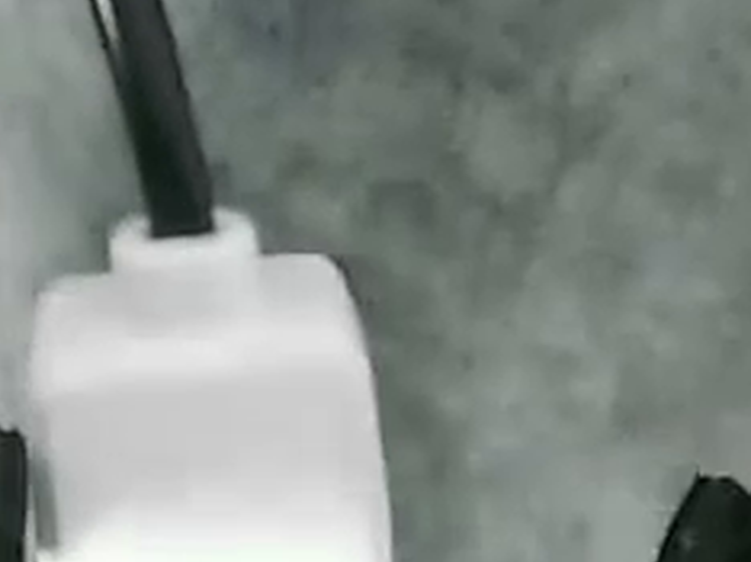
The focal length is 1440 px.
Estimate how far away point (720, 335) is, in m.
0.137
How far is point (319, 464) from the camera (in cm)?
11.4
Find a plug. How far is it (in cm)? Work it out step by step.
Position in the image: (203, 390)
Edges: (36, 530), (387, 496)
Size in pixels = √((387 - 36)² + (530 - 496)²) = 353 px
Real size ≈ 2.8 cm
Distance from the camera = focal length · real size / size in pixels = 1440 · 2.8 / 353 = 11.4 cm
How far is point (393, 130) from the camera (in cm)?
13.0
